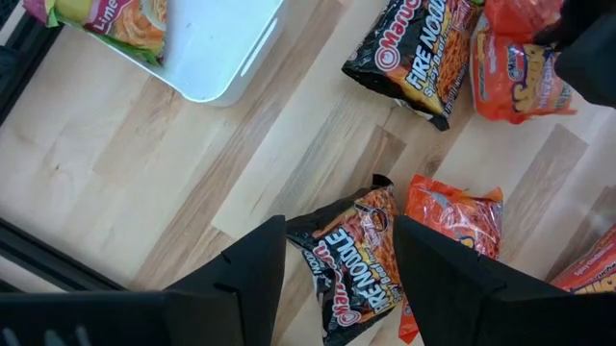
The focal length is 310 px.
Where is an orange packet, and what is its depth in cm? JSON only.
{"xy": [454, 216], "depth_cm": 29.1}
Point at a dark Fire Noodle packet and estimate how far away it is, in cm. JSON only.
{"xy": [351, 274], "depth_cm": 28.4}
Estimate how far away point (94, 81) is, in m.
0.312
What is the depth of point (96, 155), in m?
0.315
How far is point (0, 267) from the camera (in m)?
0.313
